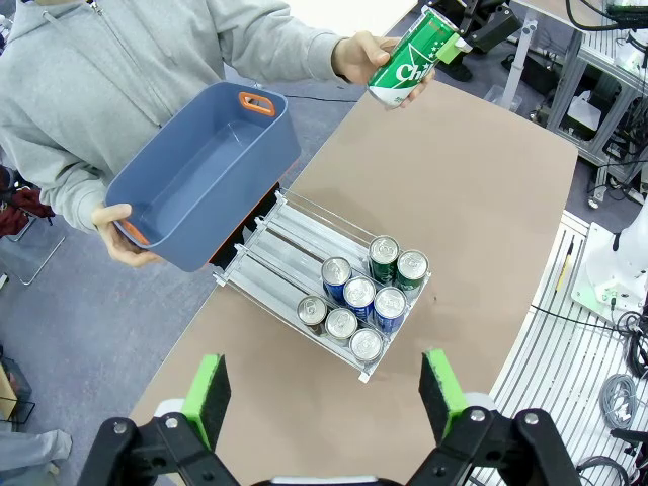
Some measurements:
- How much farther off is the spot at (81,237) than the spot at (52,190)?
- 144.5 centimetres
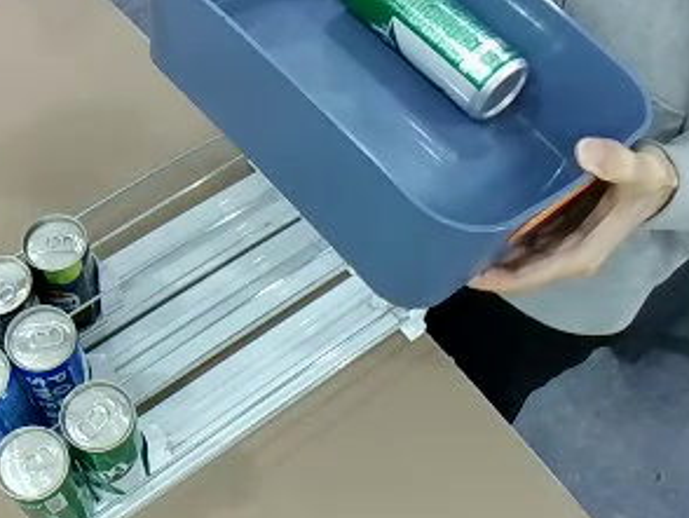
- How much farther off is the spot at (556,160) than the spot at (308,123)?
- 10.9 centimetres
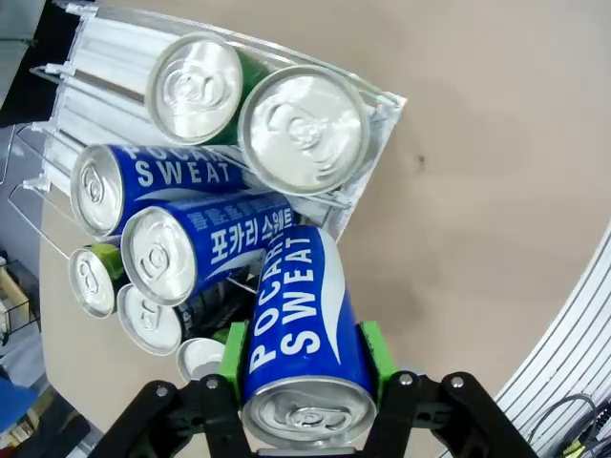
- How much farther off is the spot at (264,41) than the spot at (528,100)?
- 3.6 centimetres
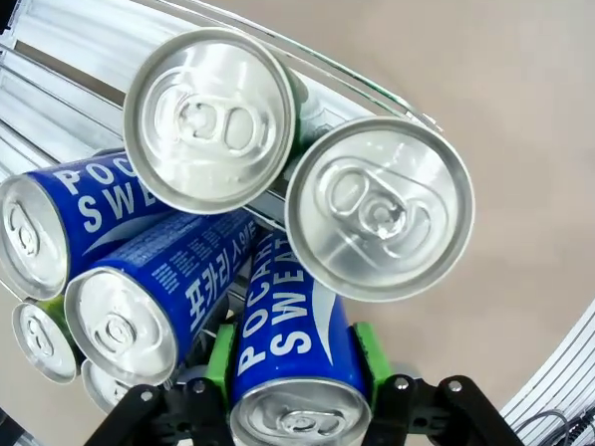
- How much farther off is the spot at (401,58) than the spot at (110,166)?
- 6.2 centimetres
